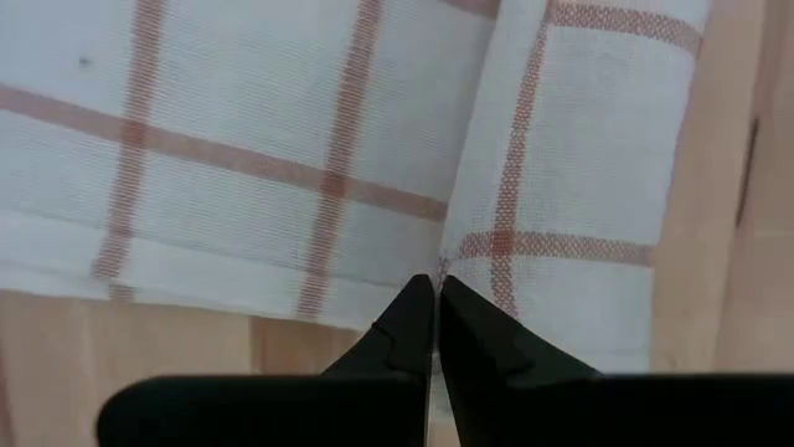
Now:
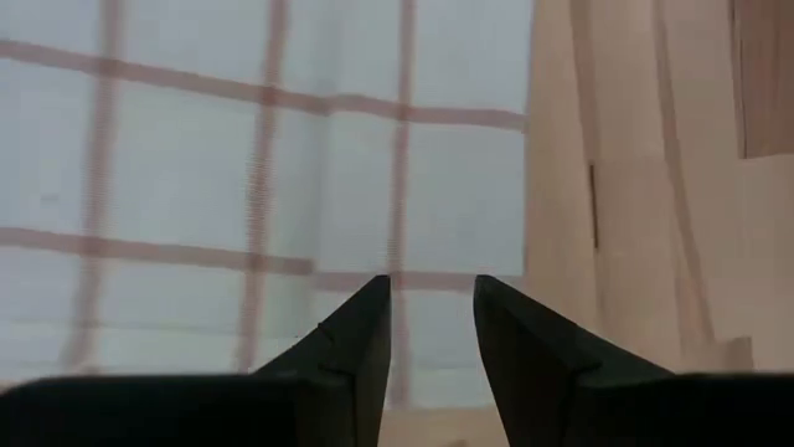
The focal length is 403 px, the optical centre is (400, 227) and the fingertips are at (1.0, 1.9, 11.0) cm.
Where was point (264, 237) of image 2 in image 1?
[351, 154]
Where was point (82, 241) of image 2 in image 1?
[122, 125]
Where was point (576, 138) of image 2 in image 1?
[751, 77]
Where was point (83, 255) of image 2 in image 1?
[122, 143]
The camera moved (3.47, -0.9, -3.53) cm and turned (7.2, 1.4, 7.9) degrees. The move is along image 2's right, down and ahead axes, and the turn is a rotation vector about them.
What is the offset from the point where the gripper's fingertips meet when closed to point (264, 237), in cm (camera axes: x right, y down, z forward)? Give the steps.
In image 1: (351, 154)
Lens distortion: small
Corrected for the turn = (351, 154) rotated by (-7.2, -1.4, -7.9) degrees = (336, 213)
Disparity in x = 336 - 264 = 72 px
Pixels from centre = 336 - 400 = -64 px
Depth = (focal length · move right - pixels from centre · move ahead) / disparity = (403 · 3.47 - (-64) · (-3.53)) / 72 = (1398.41 - 225.92) / 72 = 1172.49 / 72 = 16.3 cm
Right of the camera = (x - centre x) · depth / focal length = (264 - 400) · 16.3 / 403 = -5.5 cm
Down from the camera = (y - centre y) · depth / focal length = (237 - 227) · 16.3 / 403 = 0.4 cm
Offset = (right, down, depth) - fingertips = (-5.5, 0.4, 16.3) - (1.0, 1.9, 11.0) = (-6.5, -1.5, 5.3) cm
Is that point where the fingertips would close? no
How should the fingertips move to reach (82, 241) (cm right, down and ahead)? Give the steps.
In image 1: (122, 125)
Lens distortion: small
Corrected for the turn = (122, 125) rotated by (-7.2, -1.4, -7.9) degrees = (104, 215)
Disparity in y = 215 - 241 = -26 px
Pixels from centre = 215 - 227 = -12 px
Depth = (focal length · move down - pixels from centre · move ahead) / disparity = (403 · (-0.9) - (-12) · (-3.53)) / (-26) = (-362.7 - 42.36) / (-26) = -405.06 / (-26) = 15.6 cm
Right of the camera ≈ -12.5 cm
Down from the camera ≈ 0.6 cm
Offset = (right, down, depth) - fingertips = (-12.5, 0.6, 15.6) - (1.0, 1.9, 11.0) = (-13.5, -1.3, 4.6) cm
Is that point where the fingertips would close? no
